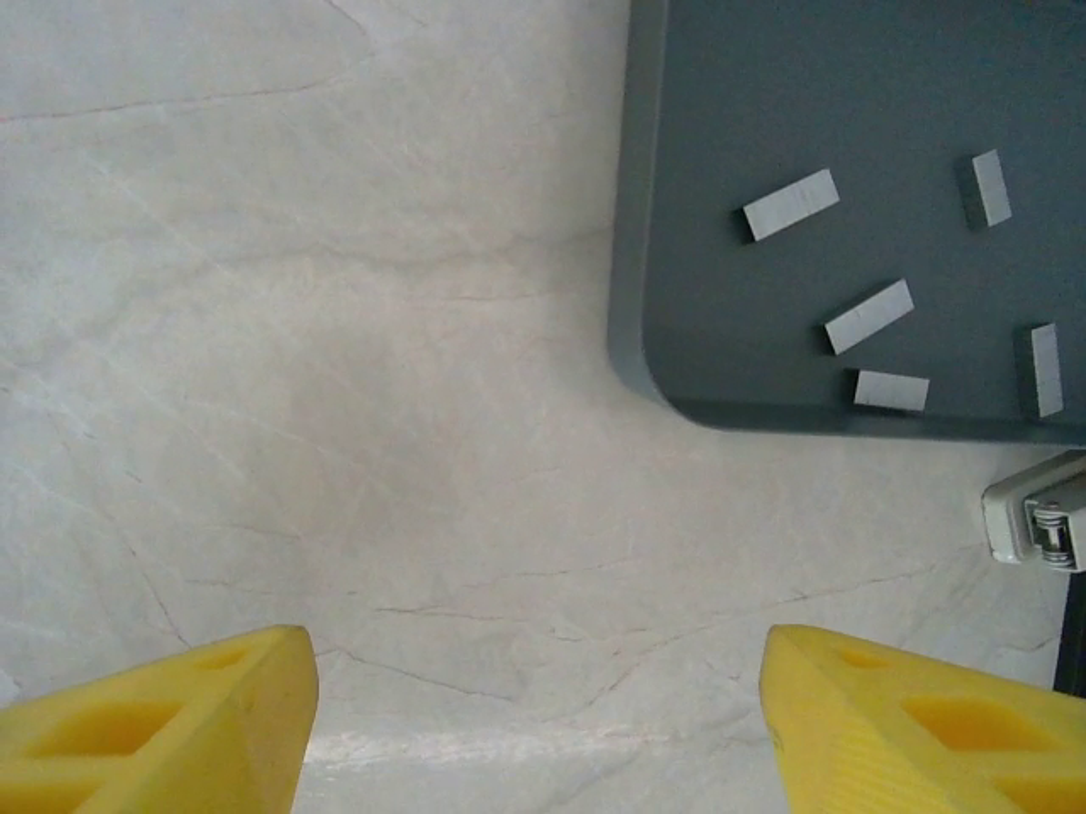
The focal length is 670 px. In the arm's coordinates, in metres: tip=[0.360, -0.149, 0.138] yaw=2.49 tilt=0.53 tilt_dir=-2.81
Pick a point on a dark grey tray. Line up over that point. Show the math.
Dark grey tray: pixel (752, 97)
Where the gripper would land: (417, 517)
Gap right in the image: about 0.113 m
Gap up in the image: about 0.138 m
Image right, in the arm's axes = (cos(yaw), sin(yaw)) = (cos(2.49), sin(2.49)) = (-0.795, 0.606)
Image up, in the arm's axes = (-sin(yaw), cos(yaw)) = (-0.606, -0.795)
Move = gap right * image right + gap up * image up = 0.113 * (-0.795, 0.606) + 0.138 * (-0.606, -0.795) = (-0.173, -0.041) m
Target = tip + move = (0.360, -0.149) + (-0.173, -0.041) = (0.187, -0.190) m
Length of the move = sqrt((-0.173)^2 + (-0.041)^2) = 0.178 m
Lined up before the move (within 0.02 m)? 0.178 >= 0.02, so no
